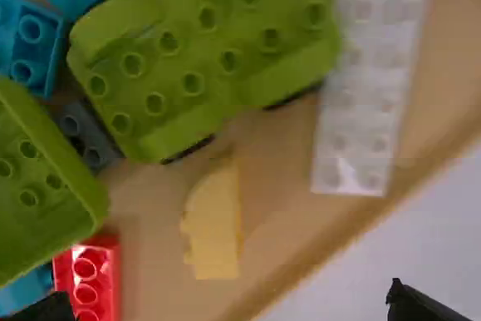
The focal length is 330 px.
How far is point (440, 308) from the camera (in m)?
0.075
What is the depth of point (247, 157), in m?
0.156
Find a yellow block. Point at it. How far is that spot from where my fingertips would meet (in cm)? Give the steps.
Where the fingertips would meet: at (231, 305), depth ≈ 9.5 cm
Yellow block: at (215, 221), depth ≈ 13.6 cm
Ahead = object depth - fingertip depth = 13.6 - 9.5 = 4.1 cm
Right of the fingertips ≈ -0.6 cm
Down from the fingertips ≈ -2.0 cm
Total distance = sqrt(ahead^2 + right^2 + down^2) = sqrt(4.1^2 + (-0.6)^2 + (-2.0)^2) = 4.6 cm
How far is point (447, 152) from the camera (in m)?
0.146
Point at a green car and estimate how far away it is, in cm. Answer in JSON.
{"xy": [197, 60], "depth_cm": 12.2}
